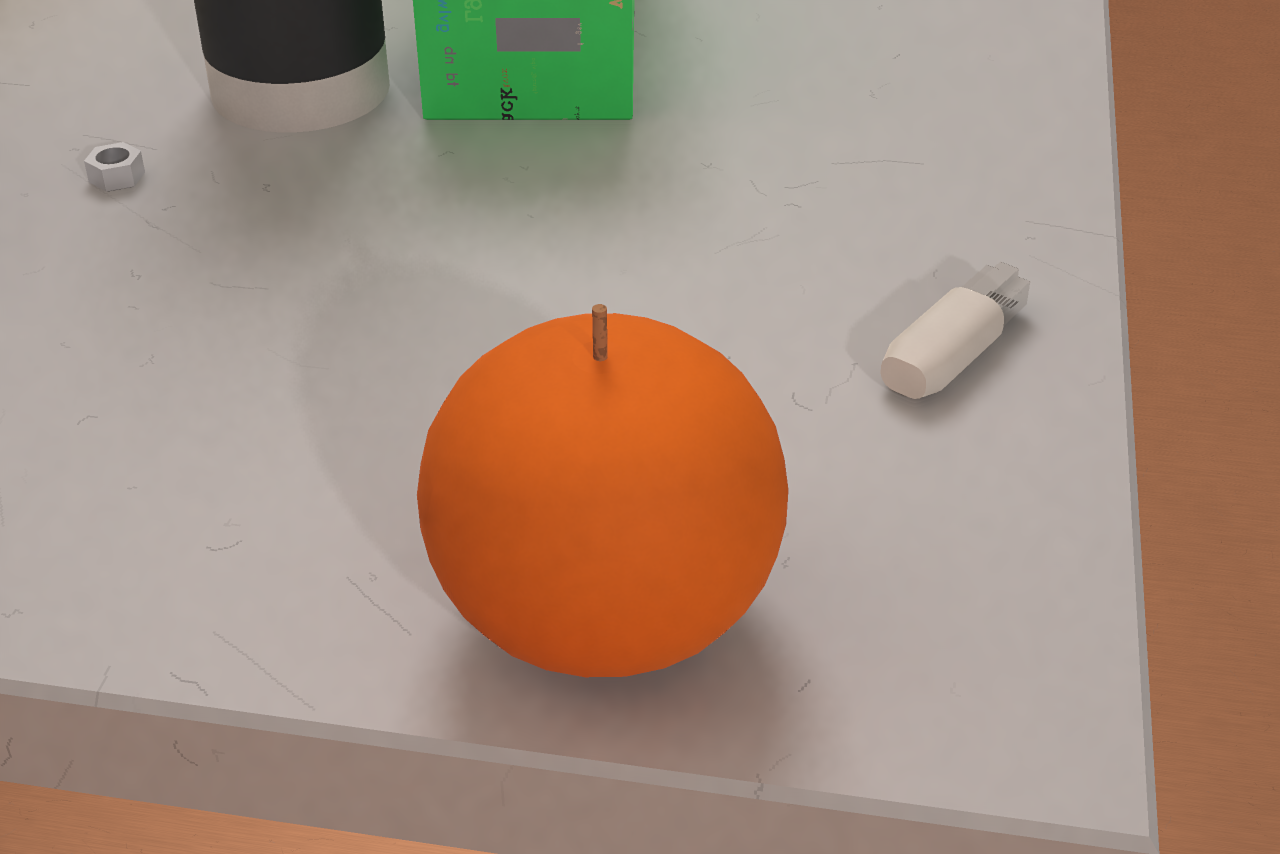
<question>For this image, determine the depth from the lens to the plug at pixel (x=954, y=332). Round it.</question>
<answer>40 cm from the camera.</answer>
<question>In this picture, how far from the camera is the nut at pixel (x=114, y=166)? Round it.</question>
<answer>Its depth is about 46 cm.</answer>
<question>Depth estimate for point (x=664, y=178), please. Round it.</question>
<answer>47 cm or so.</answer>
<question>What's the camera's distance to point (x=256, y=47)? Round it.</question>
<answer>About 48 cm from the camera.</answer>
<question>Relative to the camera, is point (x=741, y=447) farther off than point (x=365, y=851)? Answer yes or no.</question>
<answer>no</answer>
